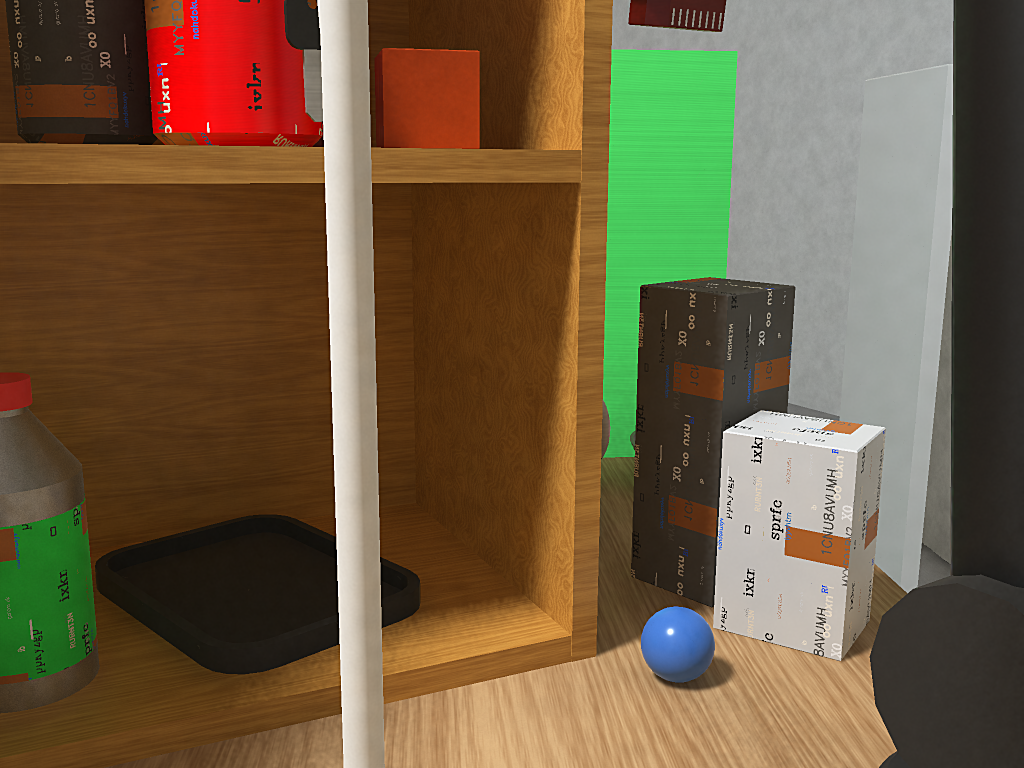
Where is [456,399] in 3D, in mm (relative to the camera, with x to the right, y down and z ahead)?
(-38, 11, 702)

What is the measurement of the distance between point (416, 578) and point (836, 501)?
24.7cm

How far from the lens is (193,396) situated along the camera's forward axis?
0.708 metres

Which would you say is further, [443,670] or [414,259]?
[414,259]

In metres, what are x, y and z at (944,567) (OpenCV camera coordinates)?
(1.148, 0.487, 2.720)

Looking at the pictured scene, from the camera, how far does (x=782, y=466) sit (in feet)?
1.897

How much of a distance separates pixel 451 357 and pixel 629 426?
0.484 metres

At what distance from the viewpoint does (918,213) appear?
230.4 centimetres

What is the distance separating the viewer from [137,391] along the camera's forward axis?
27.22 inches

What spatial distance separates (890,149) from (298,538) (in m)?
2.134

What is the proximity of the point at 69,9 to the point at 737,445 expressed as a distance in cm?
41.4

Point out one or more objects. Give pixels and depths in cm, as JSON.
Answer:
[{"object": "ball", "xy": [677, 644], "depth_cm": 53.7}, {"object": "block", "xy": [427, 98], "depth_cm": 52.1}]

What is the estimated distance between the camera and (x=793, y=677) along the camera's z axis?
0.562 m

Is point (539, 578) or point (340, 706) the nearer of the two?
point (340, 706)

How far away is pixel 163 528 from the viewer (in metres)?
0.717

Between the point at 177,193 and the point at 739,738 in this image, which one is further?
the point at 177,193

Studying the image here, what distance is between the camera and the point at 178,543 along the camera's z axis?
0.683 meters

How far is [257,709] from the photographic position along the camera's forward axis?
502 millimetres
